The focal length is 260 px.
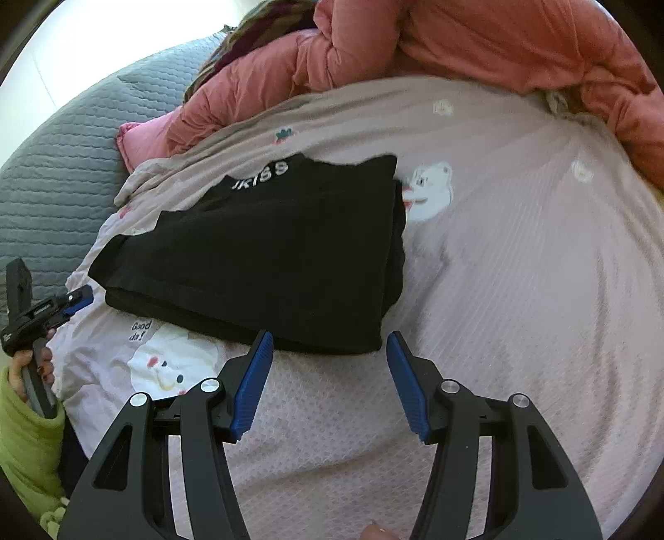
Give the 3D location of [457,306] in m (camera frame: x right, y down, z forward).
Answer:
(0.080, 0.021, 0.145)

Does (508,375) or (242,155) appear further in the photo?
(242,155)

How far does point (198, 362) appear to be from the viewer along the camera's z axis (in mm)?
183

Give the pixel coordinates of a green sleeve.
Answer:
(25, 449)

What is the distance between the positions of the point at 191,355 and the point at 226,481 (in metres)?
0.177

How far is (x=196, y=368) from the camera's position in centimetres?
18.0

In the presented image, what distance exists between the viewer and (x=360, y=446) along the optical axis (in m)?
0.112

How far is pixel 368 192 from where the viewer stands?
0.613ft

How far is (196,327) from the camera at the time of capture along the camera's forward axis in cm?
19.8

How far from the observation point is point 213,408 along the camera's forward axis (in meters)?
0.067

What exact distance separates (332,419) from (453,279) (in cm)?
11.8

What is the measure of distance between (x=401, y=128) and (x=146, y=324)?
41.4 cm

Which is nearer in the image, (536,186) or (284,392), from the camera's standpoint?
(284,392)

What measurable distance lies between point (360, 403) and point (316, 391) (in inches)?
1.11

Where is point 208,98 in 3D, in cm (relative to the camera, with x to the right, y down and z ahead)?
(-30.3, -43.6, 47.0)

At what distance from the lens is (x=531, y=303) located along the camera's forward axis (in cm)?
12.5

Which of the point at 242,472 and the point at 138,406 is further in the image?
the point at 242,472

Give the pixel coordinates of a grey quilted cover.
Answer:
[54,174]

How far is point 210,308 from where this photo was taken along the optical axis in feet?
0.588
